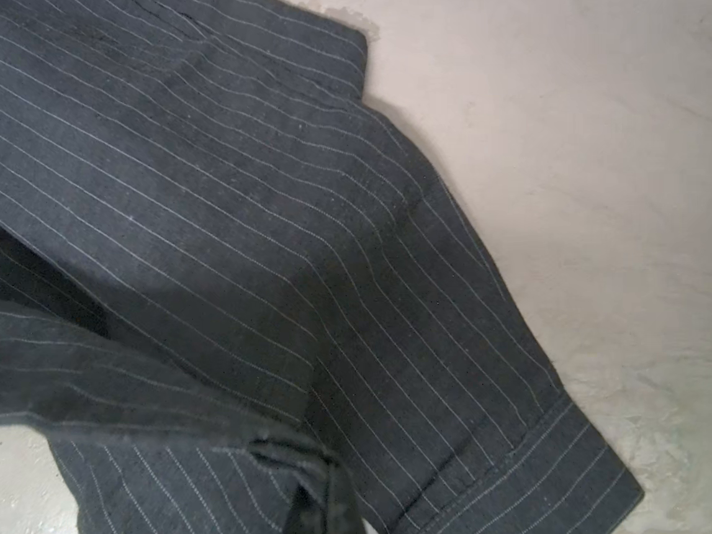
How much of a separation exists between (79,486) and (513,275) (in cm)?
24.4

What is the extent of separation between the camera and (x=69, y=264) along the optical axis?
0.691ft

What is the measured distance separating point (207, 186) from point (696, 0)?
11.65 inches

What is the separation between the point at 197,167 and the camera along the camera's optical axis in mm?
224

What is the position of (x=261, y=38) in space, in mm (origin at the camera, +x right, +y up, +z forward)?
(-59, 133, 255)

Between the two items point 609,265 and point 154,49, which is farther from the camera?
point 154,49

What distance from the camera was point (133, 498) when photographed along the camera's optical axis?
0.193 m

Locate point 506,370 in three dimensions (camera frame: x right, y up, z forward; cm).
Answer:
(7.3, -4.7, 21.4)

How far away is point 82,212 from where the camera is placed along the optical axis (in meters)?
0.214

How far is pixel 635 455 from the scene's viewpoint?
8.24 inches

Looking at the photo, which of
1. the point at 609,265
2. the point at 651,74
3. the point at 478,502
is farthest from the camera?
the point at 651,74

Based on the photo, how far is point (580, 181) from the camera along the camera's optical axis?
0.776 ft

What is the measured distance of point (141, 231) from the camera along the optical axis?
213 mm

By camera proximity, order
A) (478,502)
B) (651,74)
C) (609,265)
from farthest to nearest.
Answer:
(651,74)
(609,265)
(478,502)

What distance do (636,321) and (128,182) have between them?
0.890ft

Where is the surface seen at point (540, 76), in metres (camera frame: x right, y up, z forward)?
(0.105, 0.103, 0.249)

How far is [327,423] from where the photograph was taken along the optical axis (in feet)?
0.677

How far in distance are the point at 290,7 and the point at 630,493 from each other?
0.306 meters

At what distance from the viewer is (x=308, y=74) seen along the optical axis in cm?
24.9

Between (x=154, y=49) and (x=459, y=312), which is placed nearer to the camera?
(x=459, y=312)

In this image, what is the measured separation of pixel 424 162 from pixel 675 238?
132mm

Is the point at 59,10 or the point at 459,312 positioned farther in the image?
the point at 59,10

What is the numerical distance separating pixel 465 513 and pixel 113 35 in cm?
32.3
